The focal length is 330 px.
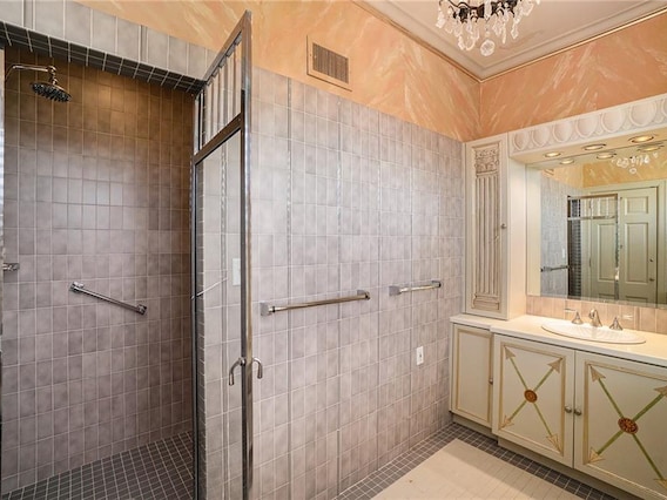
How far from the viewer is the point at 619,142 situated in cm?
219

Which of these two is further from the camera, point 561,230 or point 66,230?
point 561,230

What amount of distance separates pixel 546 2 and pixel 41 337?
12.4 feet

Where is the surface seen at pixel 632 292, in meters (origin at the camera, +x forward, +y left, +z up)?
(2.24, -2.01, -0.29)

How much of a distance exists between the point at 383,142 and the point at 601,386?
193 cm

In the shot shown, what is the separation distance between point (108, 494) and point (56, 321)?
1.07 metres

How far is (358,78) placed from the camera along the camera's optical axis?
2059mm

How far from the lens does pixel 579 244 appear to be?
98.2 inches

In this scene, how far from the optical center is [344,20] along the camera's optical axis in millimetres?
1985

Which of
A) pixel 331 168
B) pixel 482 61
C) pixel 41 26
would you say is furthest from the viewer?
pixel 482 61

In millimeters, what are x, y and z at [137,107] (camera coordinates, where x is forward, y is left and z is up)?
(2396, 1395, 1018)

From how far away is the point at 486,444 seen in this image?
2446 mm

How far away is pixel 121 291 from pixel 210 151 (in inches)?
58.7

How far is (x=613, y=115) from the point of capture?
2095 millimetres

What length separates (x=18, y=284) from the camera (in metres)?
1.96

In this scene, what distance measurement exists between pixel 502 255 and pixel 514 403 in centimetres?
105

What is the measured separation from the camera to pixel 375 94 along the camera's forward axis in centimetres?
215

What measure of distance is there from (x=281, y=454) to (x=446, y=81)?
285 centimetres

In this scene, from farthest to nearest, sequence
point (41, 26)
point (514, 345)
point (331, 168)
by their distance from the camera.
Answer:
1. point (514, 345)
2. point (331, 168)
3. point (41, 26)

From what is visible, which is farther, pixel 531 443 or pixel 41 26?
pixel 531 443

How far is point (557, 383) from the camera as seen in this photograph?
81.6 inches

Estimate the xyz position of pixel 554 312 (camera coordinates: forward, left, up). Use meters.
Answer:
(2.58, -1.72, -0.49)

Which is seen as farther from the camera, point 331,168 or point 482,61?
point 482,61
